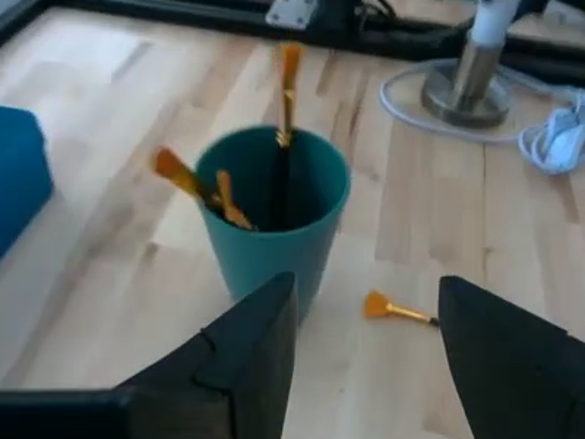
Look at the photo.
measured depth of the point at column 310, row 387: 12.1 inches
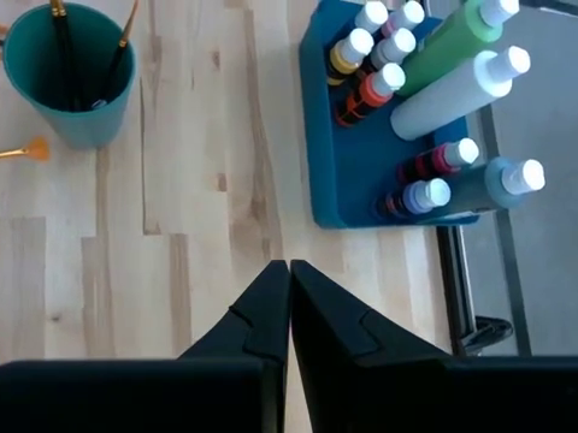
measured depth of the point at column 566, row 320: 70.9 inches
